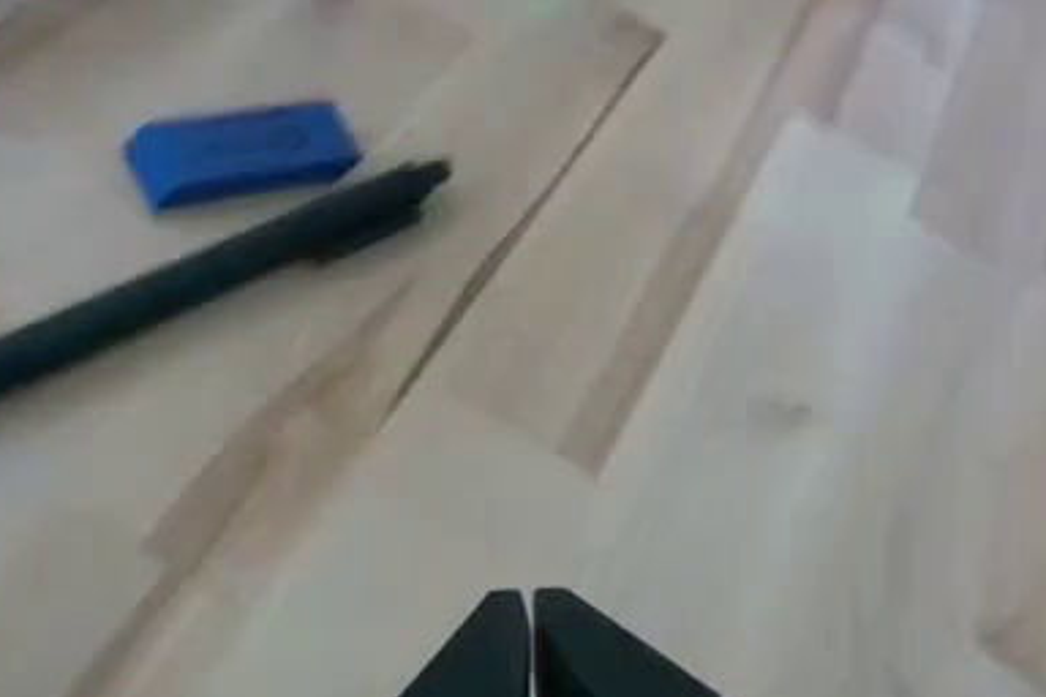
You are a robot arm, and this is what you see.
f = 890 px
Moving the small blue block at pixel x=241, y=153 away from the photo's centre by pushing: which side is the pusher on, left or right?
(A) left
(B) right
Answer:
B
Would turning the camera to the left make the small blue block at pixel x=241, y=153 drift toward the edge of the frame?
(A) no
(B) yes
Answer:
A
